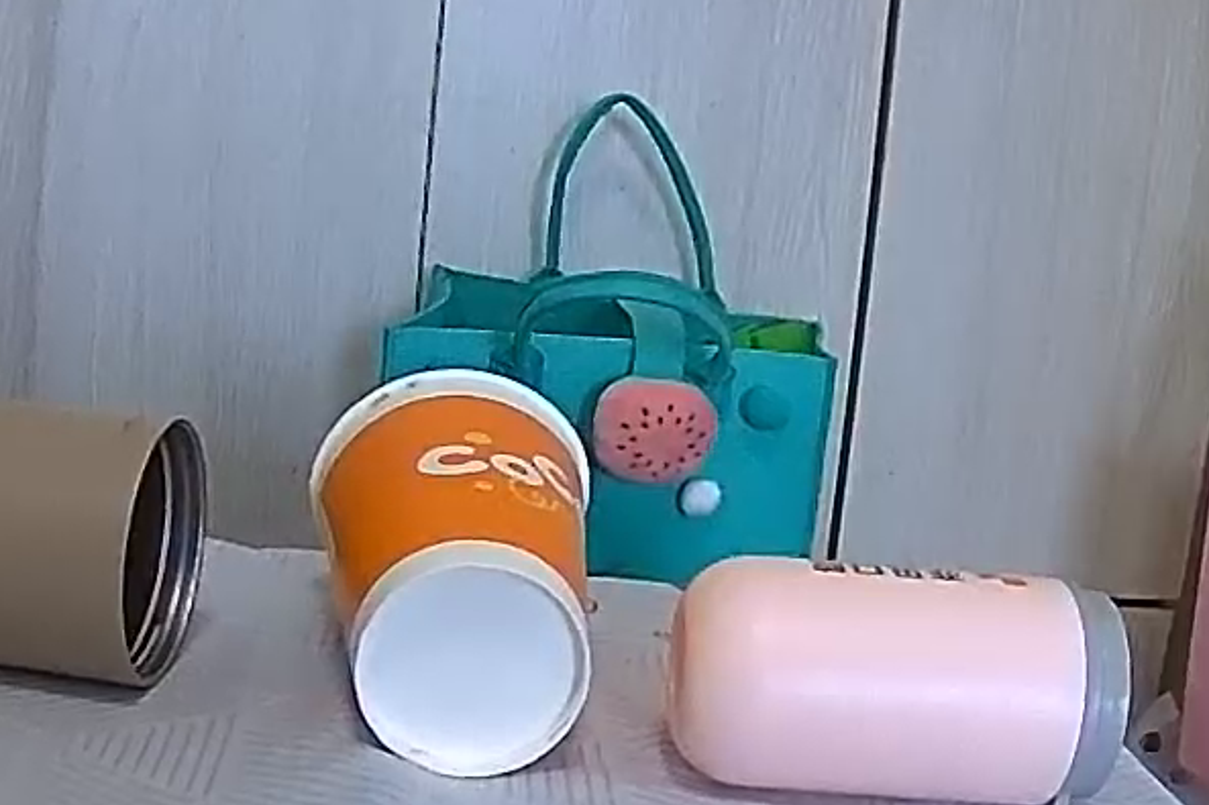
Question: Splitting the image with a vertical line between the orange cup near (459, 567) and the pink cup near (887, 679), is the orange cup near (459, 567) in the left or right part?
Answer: Left

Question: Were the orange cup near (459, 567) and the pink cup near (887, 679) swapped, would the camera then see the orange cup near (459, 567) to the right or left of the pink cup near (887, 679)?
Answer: Right

